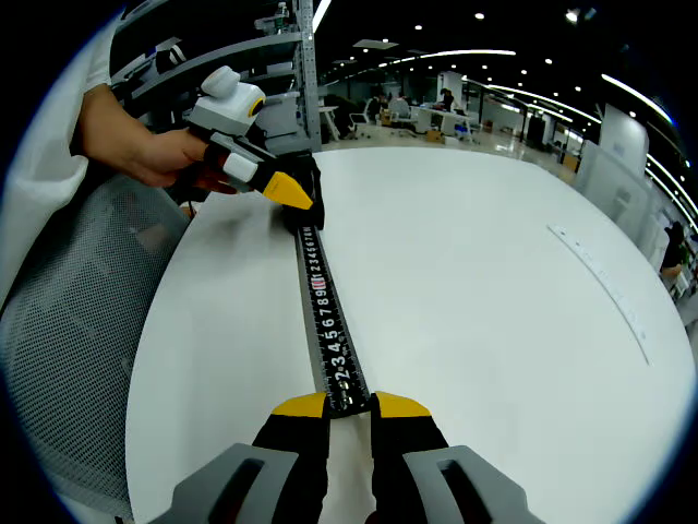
What depth would a depth sensor at the camera report for the surface at <447, 298>? Roughly is fine.
about 18 centimetres
How far away does the surface at <417, 151> sit from the point where this was shot? Roughly is fine.
about 56 centimetres
Farther one, the surface at <381, 361> or the surface at <401, 124>?
the surface at <401, 124>
